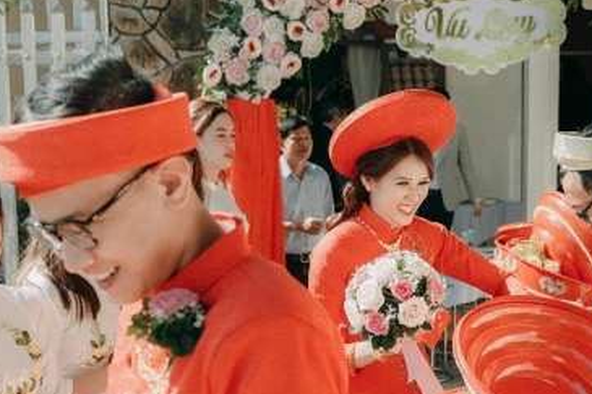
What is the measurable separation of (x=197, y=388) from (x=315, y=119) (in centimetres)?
928

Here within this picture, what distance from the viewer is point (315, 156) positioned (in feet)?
31.8

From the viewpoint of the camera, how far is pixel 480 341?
2.50m

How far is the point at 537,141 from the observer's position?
18.8 ft

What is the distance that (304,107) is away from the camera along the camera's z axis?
10517 mm

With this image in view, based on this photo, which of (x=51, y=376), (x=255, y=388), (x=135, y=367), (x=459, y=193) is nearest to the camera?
(x=255, y=388)

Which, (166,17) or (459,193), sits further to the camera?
(459,193)

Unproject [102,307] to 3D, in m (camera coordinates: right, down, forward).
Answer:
(-0.64, 0.37, 3.32)

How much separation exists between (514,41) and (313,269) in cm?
177

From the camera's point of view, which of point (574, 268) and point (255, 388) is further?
point (574, 268)

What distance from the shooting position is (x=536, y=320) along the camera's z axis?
2.56 meters

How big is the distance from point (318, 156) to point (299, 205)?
1.92 meters

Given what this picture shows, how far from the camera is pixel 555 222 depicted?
353cm

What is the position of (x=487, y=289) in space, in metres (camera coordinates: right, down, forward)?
(0.74, 0.36, 3.76)

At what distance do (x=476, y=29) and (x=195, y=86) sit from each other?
2.03 metres

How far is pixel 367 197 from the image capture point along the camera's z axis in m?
3.76

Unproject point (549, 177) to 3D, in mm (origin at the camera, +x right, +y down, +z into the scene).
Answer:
(1468, -114, 5647)

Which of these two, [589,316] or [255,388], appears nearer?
[255,388]

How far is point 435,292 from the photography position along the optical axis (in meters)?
3.17

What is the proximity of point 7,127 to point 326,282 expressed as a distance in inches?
87.8

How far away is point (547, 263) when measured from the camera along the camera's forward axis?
3437 mm

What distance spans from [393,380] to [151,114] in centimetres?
214

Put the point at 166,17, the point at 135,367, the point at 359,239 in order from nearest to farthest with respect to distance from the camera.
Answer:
the point at 135,367 → the point at 359,239 → the point at 166,17
